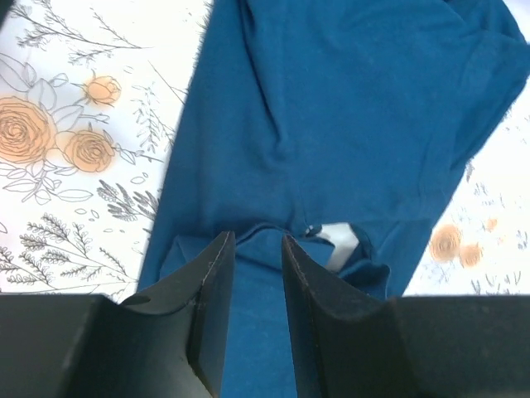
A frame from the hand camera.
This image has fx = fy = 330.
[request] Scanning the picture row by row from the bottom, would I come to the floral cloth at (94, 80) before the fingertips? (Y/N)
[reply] N.
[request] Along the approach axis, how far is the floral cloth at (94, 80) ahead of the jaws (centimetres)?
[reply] I'd say 10.3 cm.
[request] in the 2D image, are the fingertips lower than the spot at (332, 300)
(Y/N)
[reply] N.
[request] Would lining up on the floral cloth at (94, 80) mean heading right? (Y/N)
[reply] N
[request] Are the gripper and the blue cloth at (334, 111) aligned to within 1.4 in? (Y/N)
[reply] N
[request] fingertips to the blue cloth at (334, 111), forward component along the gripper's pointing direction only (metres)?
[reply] Around 0.127 m to go.
